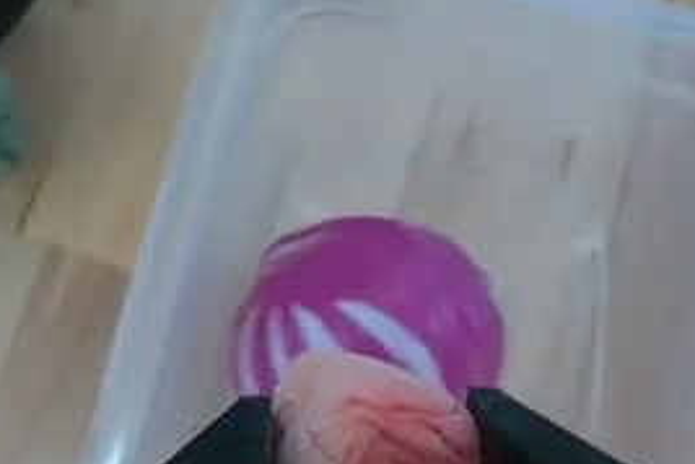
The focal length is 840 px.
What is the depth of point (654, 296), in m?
0.197
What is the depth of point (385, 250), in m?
0.152
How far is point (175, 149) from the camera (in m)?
0.147
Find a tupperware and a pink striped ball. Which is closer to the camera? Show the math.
Tupperware: at (558, 117), depth ≈ 22.2 cm
Pink striped ball: at (369, 289), depth ≈ 14.6 cm
Comparison: 14.6 < 22.2
Answer: pink striped ball
